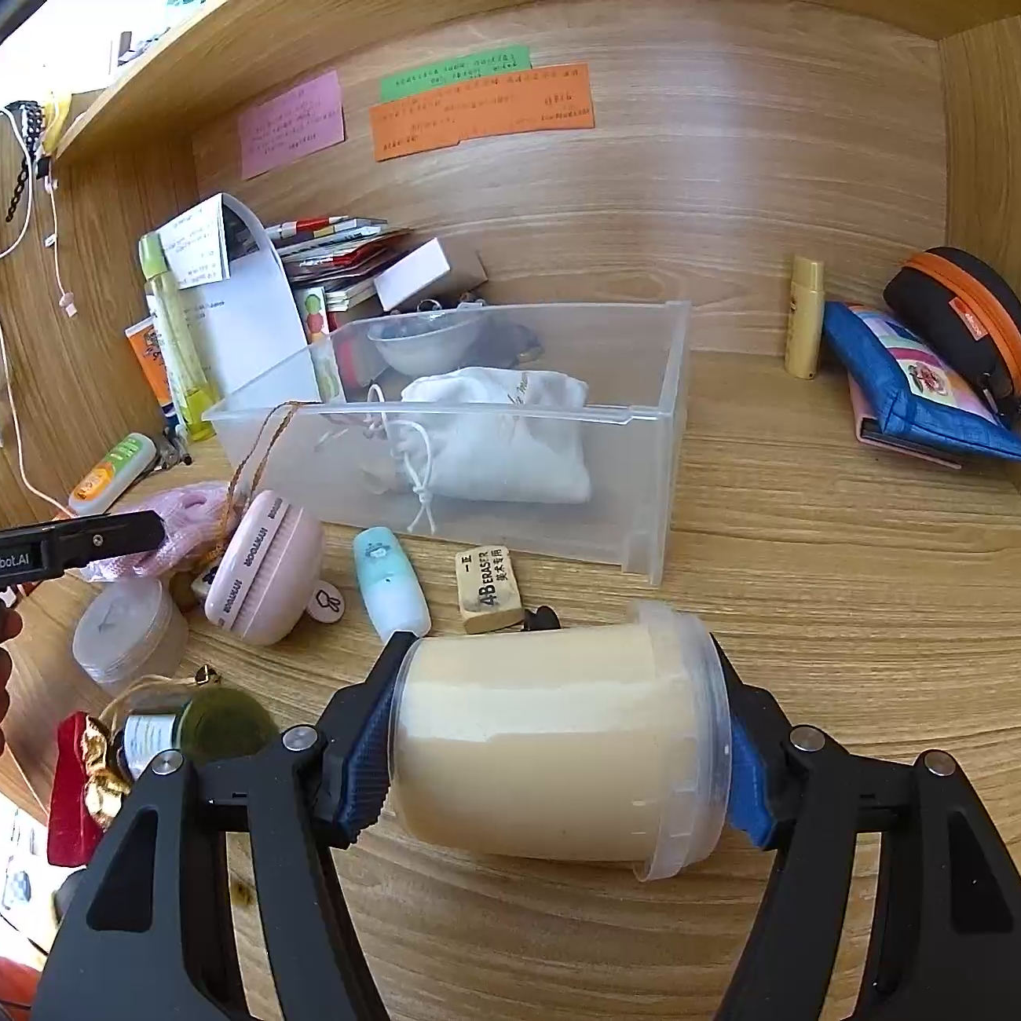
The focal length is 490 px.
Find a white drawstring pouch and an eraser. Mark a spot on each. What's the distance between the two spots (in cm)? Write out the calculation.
White drawstring pouch: pixel (503, 448), depth ≈ 17.9 cm
Eraser: pixel (488, 578), depth ≈ 19.5 cm
Difference across the image ≈ 5.1 cm
Depth difference = 19.5 − 17.9 = 1.6 cm
Straight-line distance = √(difference across the image² + depth difference²) = √(5.1² + 1.6²) = 5.3 cm
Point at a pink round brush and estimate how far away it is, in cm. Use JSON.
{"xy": [264, 566], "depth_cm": 15.6}
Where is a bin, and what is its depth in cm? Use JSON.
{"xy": [558, 488], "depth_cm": 18.4}
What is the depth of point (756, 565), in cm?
20.0
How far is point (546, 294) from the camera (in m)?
0.407
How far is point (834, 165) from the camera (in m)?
0.267
